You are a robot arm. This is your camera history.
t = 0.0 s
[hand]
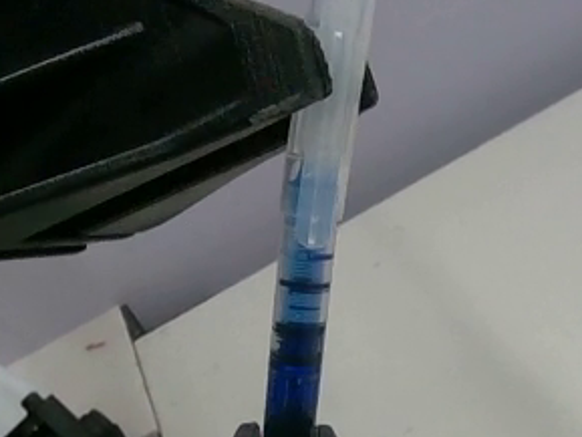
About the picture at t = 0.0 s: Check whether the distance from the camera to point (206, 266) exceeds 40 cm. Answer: Yes
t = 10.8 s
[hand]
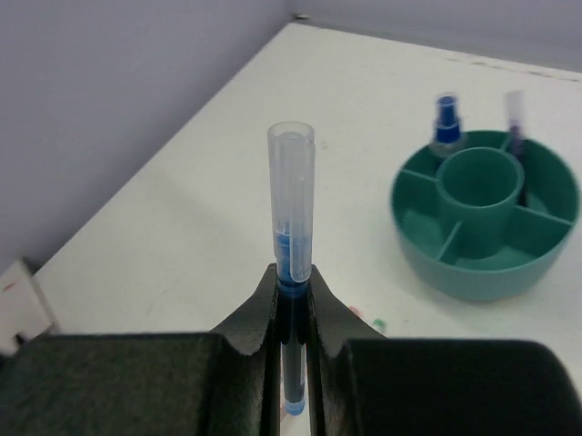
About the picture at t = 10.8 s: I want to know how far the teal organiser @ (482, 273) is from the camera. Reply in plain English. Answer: Depth: 28 cm.
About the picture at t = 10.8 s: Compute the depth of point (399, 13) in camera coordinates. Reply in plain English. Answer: Somewhere near 60 cm.
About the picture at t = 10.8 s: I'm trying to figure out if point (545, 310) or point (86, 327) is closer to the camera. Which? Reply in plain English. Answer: Point (545, 310) is closer.
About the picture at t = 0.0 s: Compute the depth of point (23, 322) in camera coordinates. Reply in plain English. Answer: Its depth is about 75 cm.
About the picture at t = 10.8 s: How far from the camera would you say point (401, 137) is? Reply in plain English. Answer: 49 cm from the camera.
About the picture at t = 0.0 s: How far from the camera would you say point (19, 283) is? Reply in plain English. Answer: Roughly 74 cm from the viewpoint.
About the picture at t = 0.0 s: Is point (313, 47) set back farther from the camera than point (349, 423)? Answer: No
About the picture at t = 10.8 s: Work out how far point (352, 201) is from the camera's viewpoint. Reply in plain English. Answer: About 46 cm from the camera.
